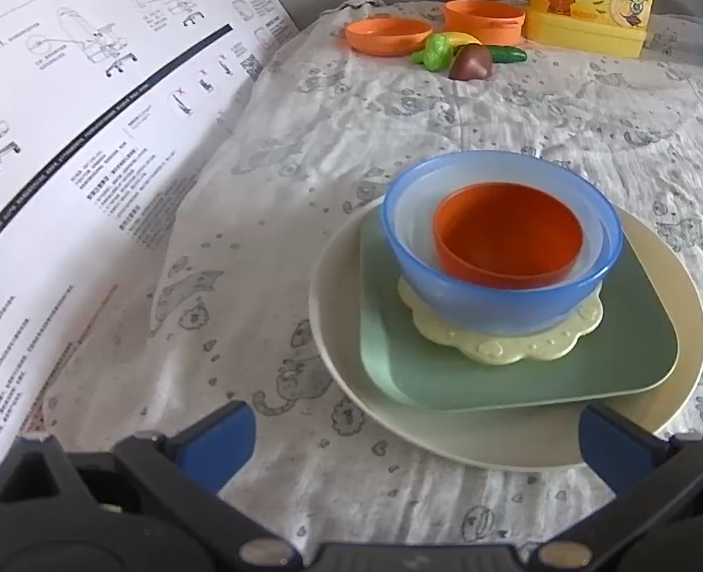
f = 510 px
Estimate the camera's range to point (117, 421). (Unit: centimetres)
21.9

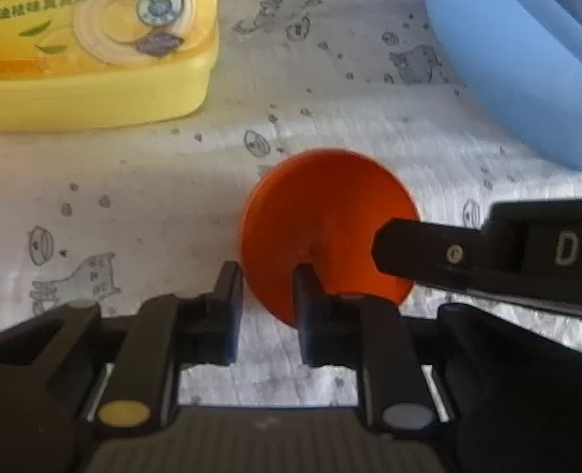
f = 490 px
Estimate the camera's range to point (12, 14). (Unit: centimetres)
13.9

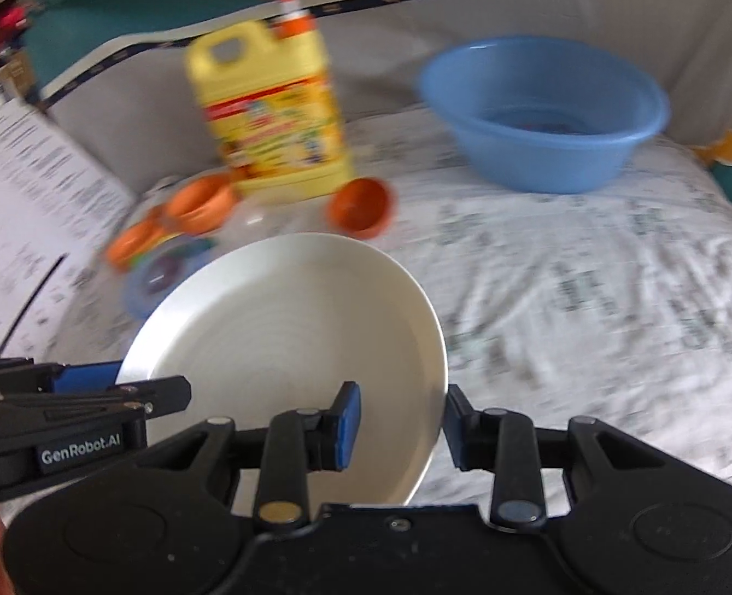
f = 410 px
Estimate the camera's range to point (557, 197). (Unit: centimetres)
36.5

